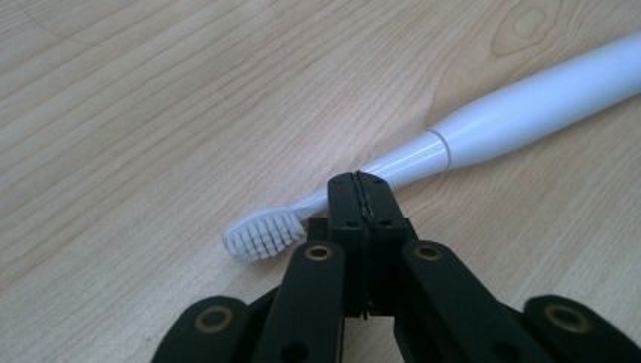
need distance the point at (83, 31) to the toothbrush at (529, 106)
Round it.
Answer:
approximately 0.19 metres
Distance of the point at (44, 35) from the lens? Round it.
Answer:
approximately 0.14 metres
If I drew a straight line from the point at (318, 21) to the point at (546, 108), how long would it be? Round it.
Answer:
approximately 0.10 metres
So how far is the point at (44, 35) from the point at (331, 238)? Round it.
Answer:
approximately 0.15 metres
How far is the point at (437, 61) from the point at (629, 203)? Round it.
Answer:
approximately 0.10 metres
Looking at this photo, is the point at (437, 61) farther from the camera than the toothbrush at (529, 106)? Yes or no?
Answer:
yes
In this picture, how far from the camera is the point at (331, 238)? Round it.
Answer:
approximately 0.08 metres
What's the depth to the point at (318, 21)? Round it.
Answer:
approximately 0.15 metres
